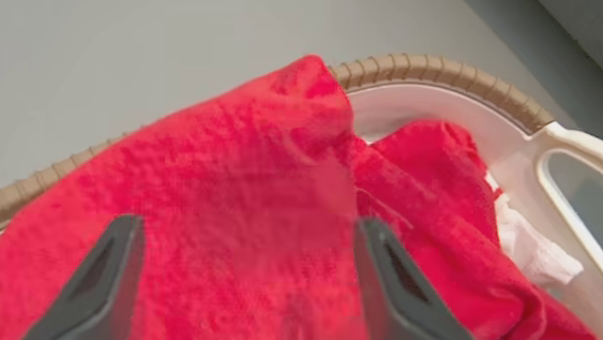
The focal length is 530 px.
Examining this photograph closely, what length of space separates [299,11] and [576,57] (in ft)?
0.792

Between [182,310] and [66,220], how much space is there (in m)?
0.044

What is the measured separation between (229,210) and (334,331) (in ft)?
0.150

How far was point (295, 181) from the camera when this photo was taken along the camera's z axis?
0.149 meters

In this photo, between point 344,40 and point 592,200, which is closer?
point 592,200

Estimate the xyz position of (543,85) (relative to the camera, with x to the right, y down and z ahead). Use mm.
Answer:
(195, -68, 455)

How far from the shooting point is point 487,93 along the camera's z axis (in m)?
0.228

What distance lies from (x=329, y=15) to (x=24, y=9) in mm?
231

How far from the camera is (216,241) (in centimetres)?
15.2

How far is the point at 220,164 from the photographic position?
0.149 meters

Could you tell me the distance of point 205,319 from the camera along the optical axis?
5.79 inches

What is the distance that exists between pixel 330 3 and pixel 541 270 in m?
0.281

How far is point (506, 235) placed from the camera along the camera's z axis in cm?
24.1

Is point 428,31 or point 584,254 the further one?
point 428,31

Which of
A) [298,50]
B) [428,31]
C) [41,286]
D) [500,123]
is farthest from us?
[428,31]

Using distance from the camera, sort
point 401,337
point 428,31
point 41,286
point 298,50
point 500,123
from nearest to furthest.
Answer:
point 401,337 → point 41,286 → point 500,123 → point 298,50 → point 428,31

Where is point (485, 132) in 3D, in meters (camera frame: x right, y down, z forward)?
(0.079, -0.016, 0.239)

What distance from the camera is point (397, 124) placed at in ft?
0.792

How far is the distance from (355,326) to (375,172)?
3.38 inches

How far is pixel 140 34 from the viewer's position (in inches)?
14.83

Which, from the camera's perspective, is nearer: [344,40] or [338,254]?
[338,254]

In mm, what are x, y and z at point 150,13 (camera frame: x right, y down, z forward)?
(-112, -117, 387)

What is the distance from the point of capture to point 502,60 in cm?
45.7
